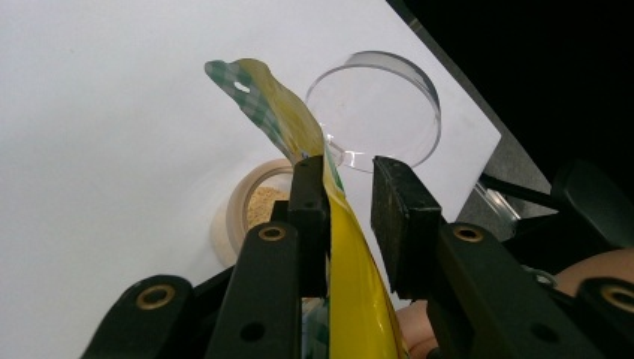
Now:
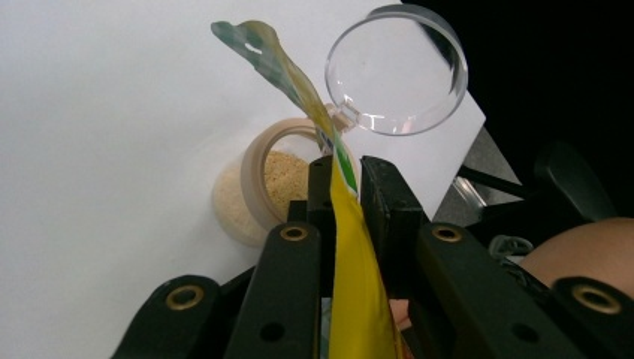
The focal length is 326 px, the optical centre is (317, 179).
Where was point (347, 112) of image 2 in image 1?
[332, 150]
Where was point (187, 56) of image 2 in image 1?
[189, 95]
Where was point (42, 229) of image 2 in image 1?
[51, 267]
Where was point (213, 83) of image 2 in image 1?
[213, 119]
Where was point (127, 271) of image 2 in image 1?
hidden
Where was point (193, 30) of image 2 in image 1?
[195, 71]
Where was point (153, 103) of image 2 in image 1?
[155, 143]
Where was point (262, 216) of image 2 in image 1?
hidden
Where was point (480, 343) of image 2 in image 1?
on the gripper
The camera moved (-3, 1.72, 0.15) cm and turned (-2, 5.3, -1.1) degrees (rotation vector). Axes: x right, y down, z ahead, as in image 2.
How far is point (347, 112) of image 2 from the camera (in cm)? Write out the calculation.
In image 1: (332, 150)
Lens distortion: small
Without the rotation = (332, 150) rotated by (2, -5.3, 1.1) degrees = (302, 138)
Shift in x = 302 - 347 = -45 px
Pixels from centre = 302 - 317 = -15 px
Depth = (focal length * move right - pixels from centre * move ahead) / shift = (326 * (-3) - (-15) * 0.15) / (-45) = (-978 - (-2.25)) / (-45) = -975.75 / (-45) = 21.7 cm
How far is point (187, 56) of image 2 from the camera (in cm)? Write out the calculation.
In image 1: (189, 95)
Lens distortion: small
Without the rotation = (189, 95) rotated by (2, -5.3, 1.1) degrees = (153, 76)
Shift in x = 153 - 187 = -34 px
Pixels from centre = 153 - 317 = -164 px
Depth = (focal length * move right - pixels from centre * move ahead) / shift = (326 * (-3) - (-164) * 0.15) / (-34) = (-978 - (-24.6)) / (-34) = -953.4 / (-34) = 28.0 cm
